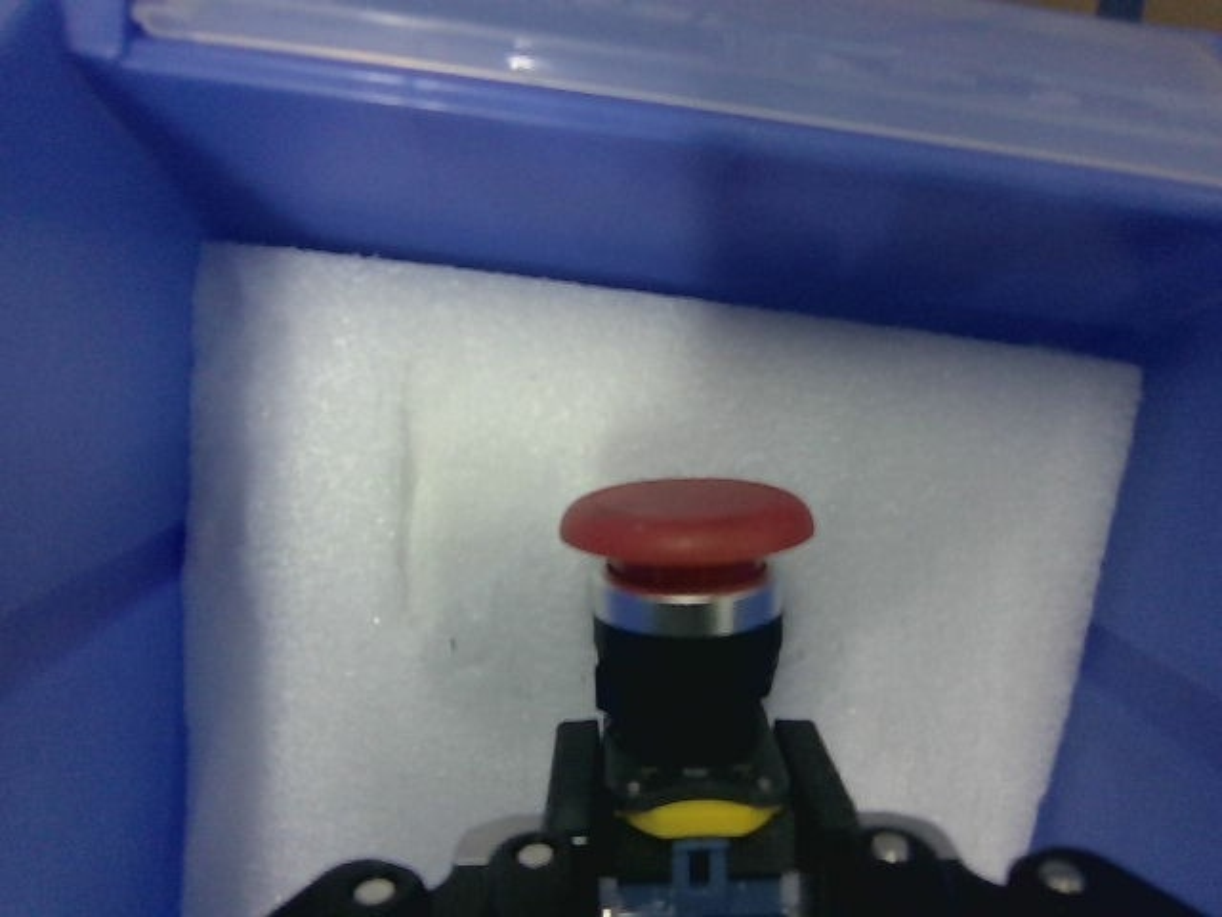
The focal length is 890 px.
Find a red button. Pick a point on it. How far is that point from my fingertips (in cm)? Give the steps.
Where the fingertips would meet: at (684, 779), depth: about 16.0 cm
Red button: at (676, 533), depth: about 13.2 cm
Forward = object depth - fingertip depth = 13.2 - 16.0 = -2.8 cm
Right of the fingertips: about -0.3 cm
Down from the fingertips: about -4.7 cm
Distance = sqrt(forward^2 + right^2 + down^2) = sqrt((-2.8)^2 + (-0.3)^2 + (-4.7)^2) = 5.5 cm
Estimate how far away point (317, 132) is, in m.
0.12
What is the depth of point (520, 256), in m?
0.15
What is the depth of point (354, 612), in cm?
16.3
